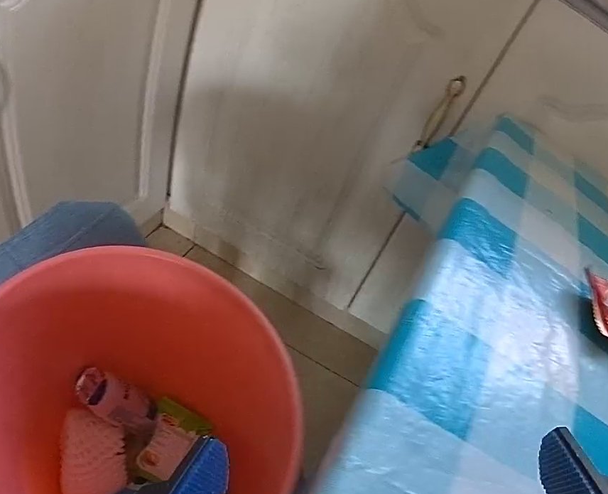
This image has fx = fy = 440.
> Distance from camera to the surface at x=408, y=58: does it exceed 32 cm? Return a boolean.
True
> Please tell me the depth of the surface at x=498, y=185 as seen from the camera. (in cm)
It's 30.9 cm away.
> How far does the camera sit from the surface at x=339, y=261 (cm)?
Roughly 74.3 cm from the viewpoint.
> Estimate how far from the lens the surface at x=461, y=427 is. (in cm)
15.2 cm, roughly.
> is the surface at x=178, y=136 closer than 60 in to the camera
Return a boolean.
True
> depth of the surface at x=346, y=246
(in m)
0.719 m from the camera.
